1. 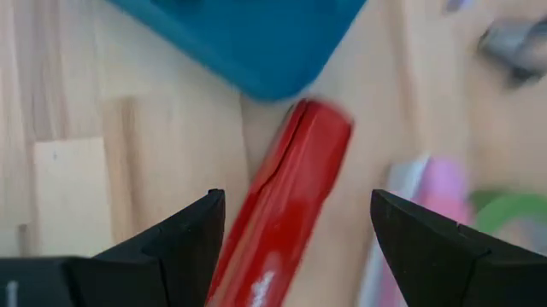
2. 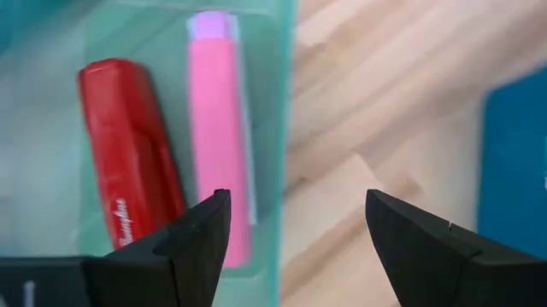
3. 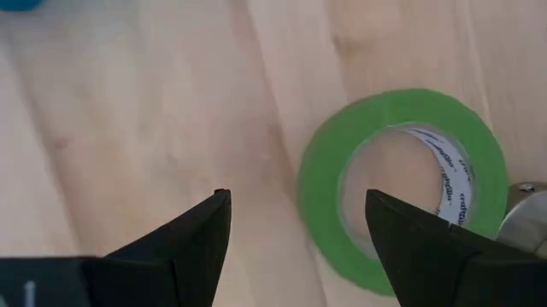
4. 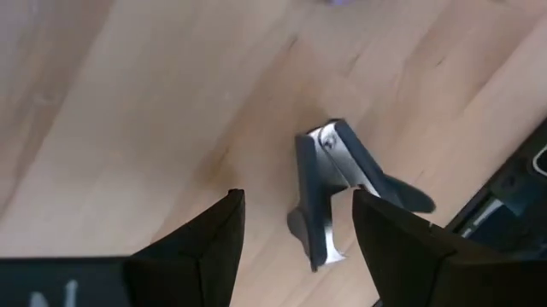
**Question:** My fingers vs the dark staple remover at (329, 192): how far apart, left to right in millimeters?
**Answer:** 12 millimeters right.

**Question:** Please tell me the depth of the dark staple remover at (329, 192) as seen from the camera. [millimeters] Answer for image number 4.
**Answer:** Around 113 millimeters.

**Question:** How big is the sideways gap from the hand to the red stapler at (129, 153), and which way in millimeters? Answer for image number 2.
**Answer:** 109 millimeters left.

